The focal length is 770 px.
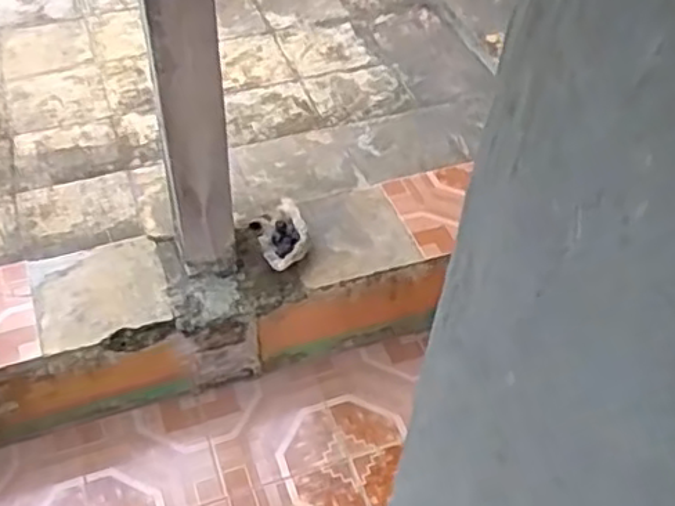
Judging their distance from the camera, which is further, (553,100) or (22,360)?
(22,360)

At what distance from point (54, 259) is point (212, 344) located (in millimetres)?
453

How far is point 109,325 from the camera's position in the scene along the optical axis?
174.8 centimetres

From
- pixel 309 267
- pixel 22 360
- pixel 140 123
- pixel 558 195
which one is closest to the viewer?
pixel 558 195

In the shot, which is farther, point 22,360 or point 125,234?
point 125,234

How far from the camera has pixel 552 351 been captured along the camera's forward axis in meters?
0.267

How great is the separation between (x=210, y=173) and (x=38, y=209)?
752 millimetres

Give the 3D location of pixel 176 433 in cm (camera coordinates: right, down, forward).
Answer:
(-40.3, 45.1, 191.7)

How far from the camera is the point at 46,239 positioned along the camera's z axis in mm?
2004

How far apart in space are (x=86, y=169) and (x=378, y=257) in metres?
0.942

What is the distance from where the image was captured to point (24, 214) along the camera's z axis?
206.9cm

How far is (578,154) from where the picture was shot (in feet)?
0.743

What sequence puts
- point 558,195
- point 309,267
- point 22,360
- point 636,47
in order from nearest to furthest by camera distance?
point 636,47 → point 558,195 → point 22,360 → point 309,267

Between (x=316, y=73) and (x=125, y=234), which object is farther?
(x=316, y=73)

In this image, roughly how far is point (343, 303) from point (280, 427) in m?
0.354

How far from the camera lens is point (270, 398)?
1.980 meters

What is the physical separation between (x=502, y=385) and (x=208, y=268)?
1.593 metres

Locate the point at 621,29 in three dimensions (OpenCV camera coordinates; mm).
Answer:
(71, -56, 198)

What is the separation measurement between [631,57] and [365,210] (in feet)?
6.091

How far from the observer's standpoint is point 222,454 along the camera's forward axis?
1.892m

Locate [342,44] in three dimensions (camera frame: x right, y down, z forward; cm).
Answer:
(1.6, -74.6, 277.7)

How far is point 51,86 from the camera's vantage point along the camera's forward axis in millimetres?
2575

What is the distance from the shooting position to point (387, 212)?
2.044 m
